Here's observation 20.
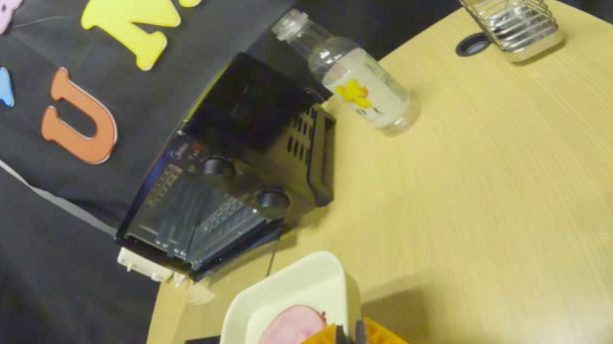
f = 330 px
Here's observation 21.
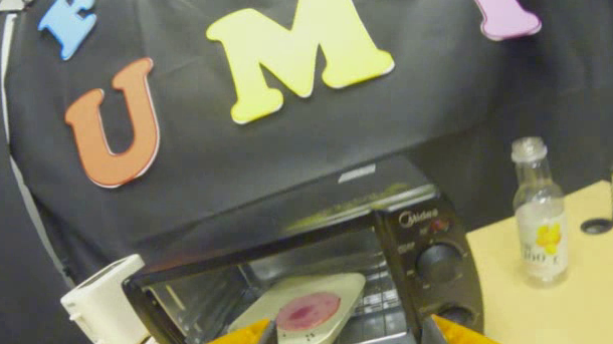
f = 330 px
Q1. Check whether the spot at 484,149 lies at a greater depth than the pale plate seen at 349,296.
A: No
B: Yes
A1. B: Yes

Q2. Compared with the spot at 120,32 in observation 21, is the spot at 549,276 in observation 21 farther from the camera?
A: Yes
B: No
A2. B: No

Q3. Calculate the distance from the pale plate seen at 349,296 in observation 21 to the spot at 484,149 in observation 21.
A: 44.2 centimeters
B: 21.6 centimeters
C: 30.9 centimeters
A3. A: 44.2 centimeters

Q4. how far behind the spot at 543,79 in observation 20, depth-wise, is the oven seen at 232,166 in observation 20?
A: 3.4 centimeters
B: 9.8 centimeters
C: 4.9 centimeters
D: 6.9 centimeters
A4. B: 9.8 centimeters

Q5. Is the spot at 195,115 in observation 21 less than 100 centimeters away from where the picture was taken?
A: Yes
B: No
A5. A: Yes

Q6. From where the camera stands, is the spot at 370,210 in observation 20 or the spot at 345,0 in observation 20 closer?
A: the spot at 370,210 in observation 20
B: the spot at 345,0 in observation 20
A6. A: the spot at 370,210 in observation 20

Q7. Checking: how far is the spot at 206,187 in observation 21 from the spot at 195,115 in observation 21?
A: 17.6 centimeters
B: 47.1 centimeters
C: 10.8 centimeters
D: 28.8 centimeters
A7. A: 17.6 centimeters

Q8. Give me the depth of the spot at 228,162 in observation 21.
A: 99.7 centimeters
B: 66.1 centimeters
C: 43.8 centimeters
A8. B: 66.1 centimeters

